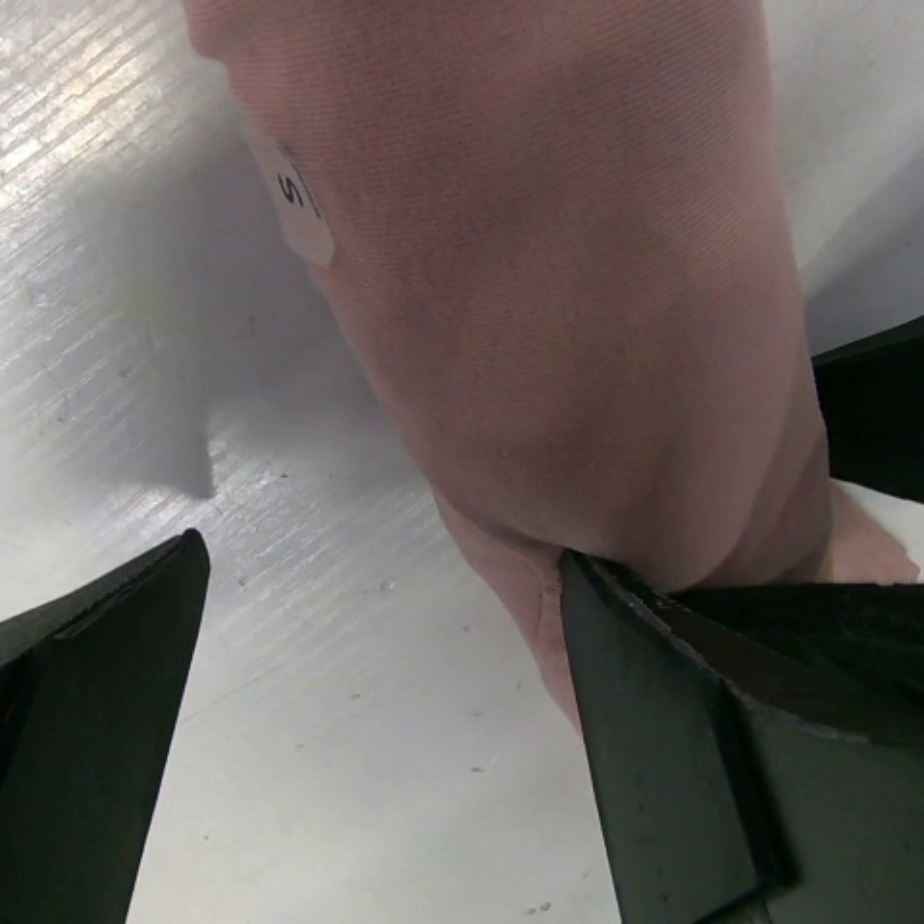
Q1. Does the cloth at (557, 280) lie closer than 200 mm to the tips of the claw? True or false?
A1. True

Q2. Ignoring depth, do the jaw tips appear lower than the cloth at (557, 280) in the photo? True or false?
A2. True

